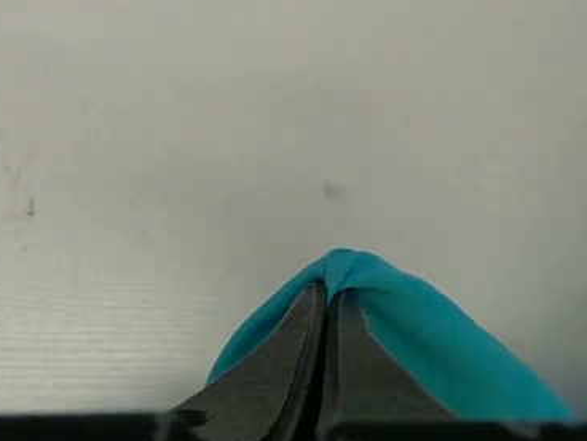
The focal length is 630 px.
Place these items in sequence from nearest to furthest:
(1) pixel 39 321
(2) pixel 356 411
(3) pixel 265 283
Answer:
1. (2) pixel 356 411
2. (1) pixel 39 321
3. (3) pixel 265 283

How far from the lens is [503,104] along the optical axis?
1.684 feet

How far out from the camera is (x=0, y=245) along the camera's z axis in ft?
1.27

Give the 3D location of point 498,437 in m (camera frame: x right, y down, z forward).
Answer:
(0.011, 0.011, 0.031)

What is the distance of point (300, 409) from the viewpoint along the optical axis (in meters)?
0.08

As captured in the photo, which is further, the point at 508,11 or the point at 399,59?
the point at 508,11

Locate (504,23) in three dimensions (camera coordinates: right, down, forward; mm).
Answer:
(186, -174, 536)

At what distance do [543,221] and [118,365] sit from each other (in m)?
0.34

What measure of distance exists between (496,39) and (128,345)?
0.39 m

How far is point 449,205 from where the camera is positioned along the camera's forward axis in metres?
0.47

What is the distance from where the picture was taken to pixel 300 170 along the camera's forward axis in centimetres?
44.9

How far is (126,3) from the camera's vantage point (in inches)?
17.56

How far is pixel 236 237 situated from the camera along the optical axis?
0.42 meters

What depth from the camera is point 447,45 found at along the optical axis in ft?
1.68

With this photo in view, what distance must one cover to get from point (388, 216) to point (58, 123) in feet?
0.76

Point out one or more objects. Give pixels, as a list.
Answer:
- cloth [407, 331]

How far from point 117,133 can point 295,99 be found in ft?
0.42

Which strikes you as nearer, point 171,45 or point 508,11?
point 171,45
